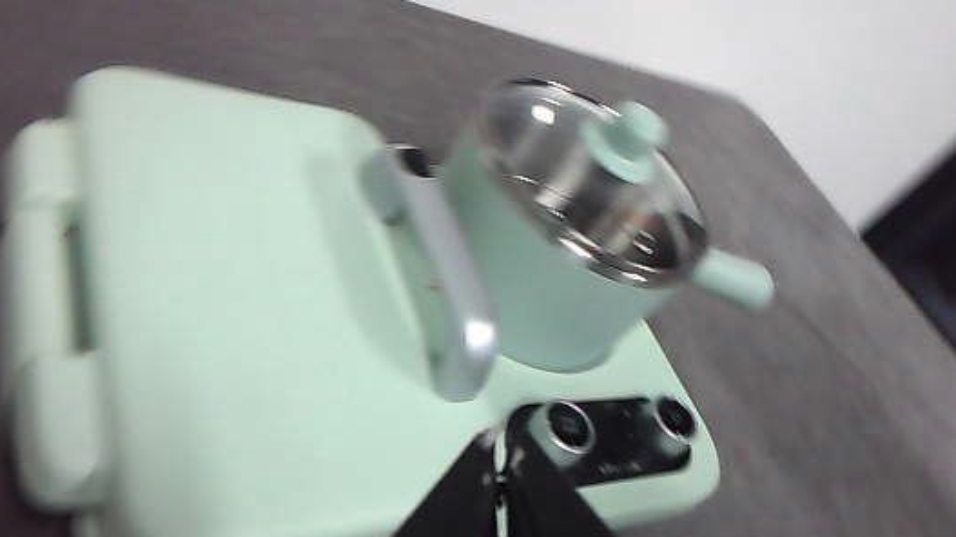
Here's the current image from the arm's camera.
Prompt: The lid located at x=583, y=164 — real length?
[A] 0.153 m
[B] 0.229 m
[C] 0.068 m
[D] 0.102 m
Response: A

